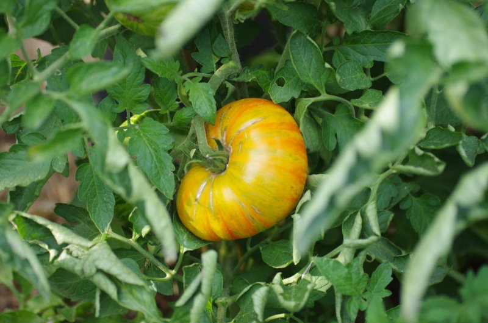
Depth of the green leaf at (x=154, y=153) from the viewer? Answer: Approximately 472 mm
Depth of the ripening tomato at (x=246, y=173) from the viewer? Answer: Approximately 481 mm
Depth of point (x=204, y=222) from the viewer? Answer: Approximately 497 mm
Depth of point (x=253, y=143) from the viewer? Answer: Approximately 485 mm
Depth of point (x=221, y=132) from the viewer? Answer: Approximately 508 mm
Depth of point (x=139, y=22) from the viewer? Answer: Approximately 460 mm
